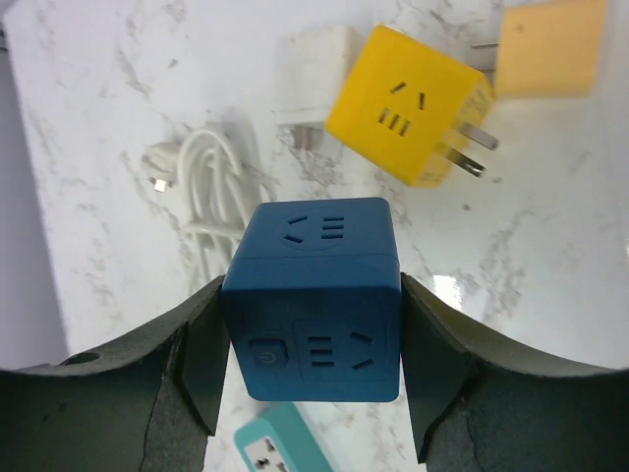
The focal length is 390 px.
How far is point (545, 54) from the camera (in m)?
0.178
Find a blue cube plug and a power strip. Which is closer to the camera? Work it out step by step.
Blue cube plug: pixel (311, 295), depth ≈ 12.0 cm
Power strip: pixel (276, 442), depth ≈ 28.8 cm
Comparison: 12.0 < 28.8
Closer to the camera: blue cube plug
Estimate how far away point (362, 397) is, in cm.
14.3
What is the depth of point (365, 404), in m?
0.281
